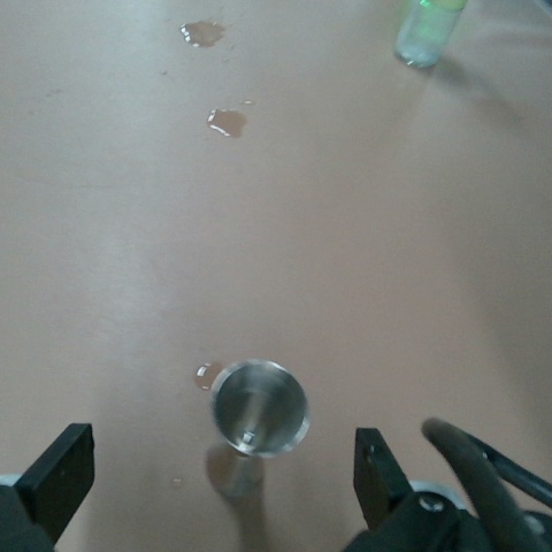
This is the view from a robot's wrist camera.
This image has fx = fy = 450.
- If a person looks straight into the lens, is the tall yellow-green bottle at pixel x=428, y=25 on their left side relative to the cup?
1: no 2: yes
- 2
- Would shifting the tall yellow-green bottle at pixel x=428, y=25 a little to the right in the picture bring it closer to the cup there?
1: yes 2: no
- 2
